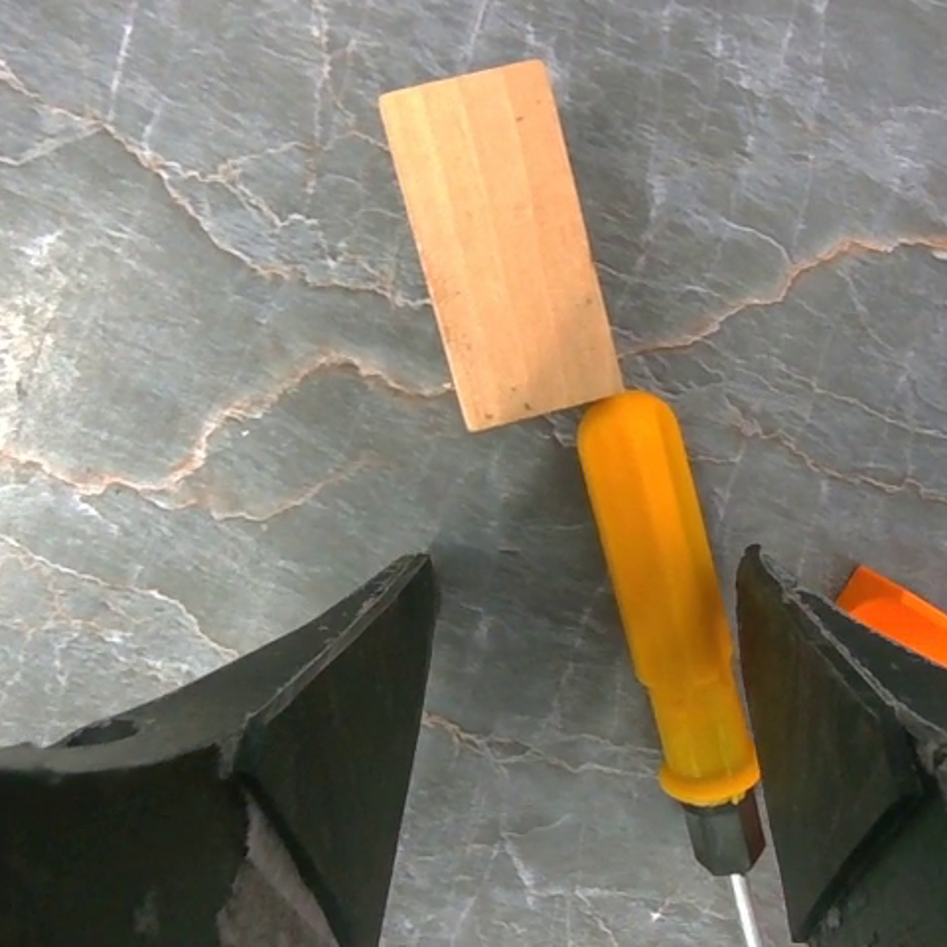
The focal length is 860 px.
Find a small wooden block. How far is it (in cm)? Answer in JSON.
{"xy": [500, 237], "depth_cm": 12.5}
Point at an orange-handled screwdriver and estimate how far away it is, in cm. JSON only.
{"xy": [657, 573], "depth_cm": 14.4}
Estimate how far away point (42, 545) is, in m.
0.144
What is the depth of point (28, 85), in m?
0.135
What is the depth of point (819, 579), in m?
0.166
